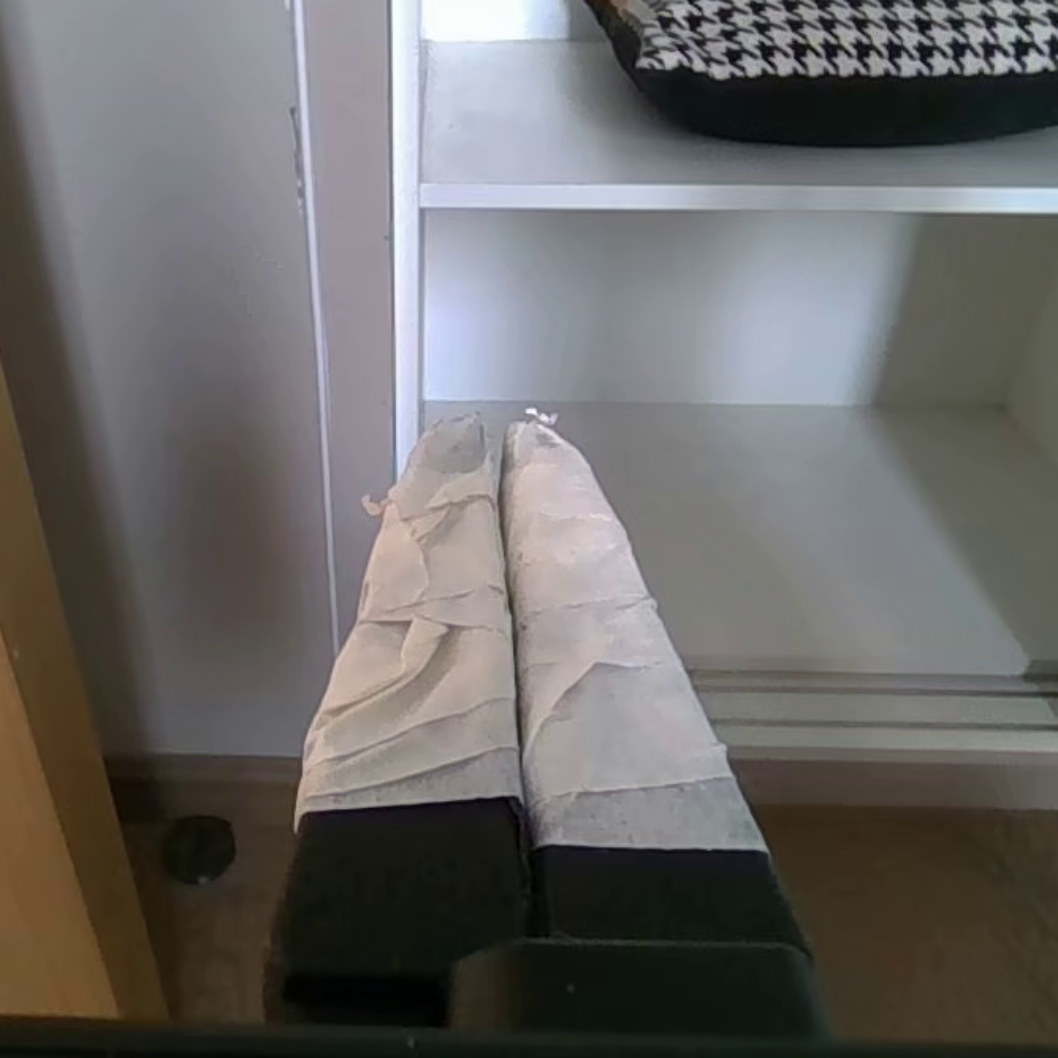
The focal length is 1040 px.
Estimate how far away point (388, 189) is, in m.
0.576
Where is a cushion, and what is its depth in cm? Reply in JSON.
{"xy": [932, 29], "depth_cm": 69.2}
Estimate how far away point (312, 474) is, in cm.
69.9
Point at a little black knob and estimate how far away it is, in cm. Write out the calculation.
Position in the image: (200, 851)
Edge pixels: (159, 850), (236, 850)
Size in the image = 236 - 159 = 77 px
True size ≈ 6.7 cm
Distance from the camera = focal length · true size / size in the image = 1040 · 6.7 / 77 = 90.5 cm
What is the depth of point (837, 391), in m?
1.321
